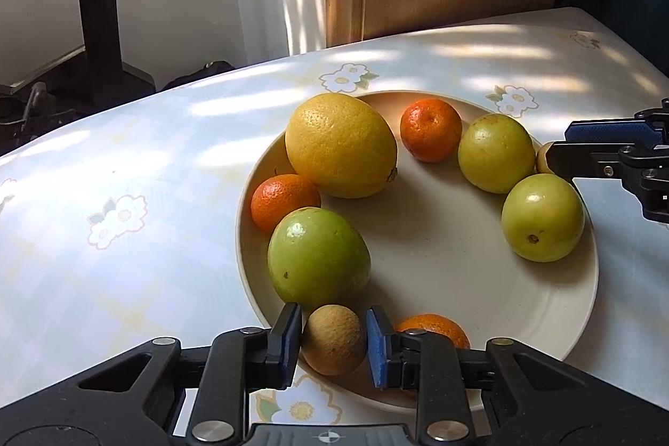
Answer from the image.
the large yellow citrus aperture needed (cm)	6
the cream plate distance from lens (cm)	22
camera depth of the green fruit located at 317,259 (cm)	16
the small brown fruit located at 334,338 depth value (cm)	14
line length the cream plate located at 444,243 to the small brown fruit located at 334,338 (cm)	10
